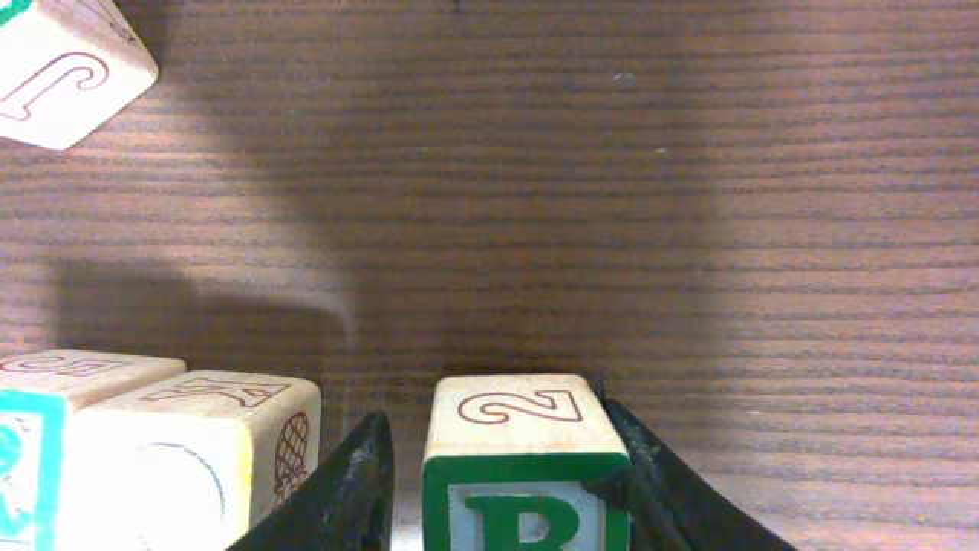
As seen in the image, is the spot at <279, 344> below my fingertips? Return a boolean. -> False.
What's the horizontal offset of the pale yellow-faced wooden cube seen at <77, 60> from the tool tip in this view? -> 7.4 centimetres to the left.
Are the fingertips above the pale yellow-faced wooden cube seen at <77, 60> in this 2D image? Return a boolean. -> False.
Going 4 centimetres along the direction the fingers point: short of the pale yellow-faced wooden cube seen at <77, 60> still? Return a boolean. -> False
